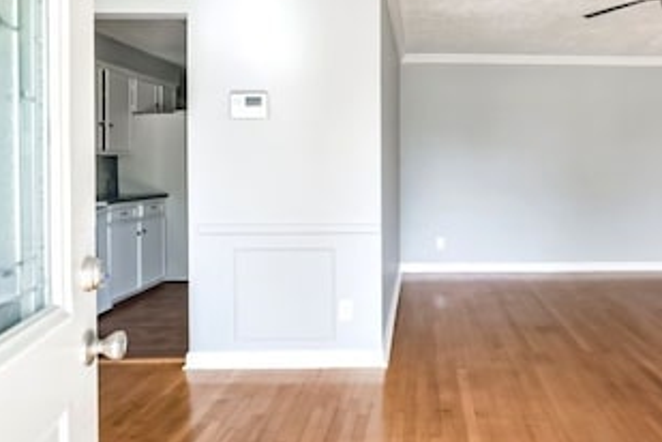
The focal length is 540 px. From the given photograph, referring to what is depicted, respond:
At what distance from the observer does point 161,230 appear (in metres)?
5.96

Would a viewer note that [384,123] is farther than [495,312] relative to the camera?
No

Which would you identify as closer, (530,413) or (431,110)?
(530,413)

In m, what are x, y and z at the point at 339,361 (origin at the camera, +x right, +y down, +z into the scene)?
(0.09, 0.81, 3.44)

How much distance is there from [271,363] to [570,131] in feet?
13.1

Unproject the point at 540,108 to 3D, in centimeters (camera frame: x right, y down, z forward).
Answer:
(231, -123, 554)

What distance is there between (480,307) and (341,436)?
2.30 m

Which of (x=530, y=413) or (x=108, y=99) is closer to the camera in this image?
(x=530, y=413)

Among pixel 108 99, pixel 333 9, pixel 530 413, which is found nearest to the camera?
pixel 530 413

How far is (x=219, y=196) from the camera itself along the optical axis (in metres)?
3.44

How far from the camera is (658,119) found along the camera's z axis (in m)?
5.37

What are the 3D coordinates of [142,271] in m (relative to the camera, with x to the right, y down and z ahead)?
(-1.64, 0.41, 5.55)

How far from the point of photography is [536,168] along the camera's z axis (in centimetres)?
562

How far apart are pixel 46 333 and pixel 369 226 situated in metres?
2.43

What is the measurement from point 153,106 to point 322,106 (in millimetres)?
3319

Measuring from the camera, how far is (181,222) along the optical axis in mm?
6081

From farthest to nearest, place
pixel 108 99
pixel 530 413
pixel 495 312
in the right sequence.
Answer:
pixel 108 99
pixel 495 312
pixel 530 413

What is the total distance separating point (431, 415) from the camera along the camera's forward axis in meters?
2.74

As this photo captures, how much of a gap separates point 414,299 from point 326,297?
173 cm

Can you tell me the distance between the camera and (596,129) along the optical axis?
5.49 meters

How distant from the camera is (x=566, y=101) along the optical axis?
550 centimetres

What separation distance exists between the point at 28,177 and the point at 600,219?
572cm

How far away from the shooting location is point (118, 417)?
10.00 ft
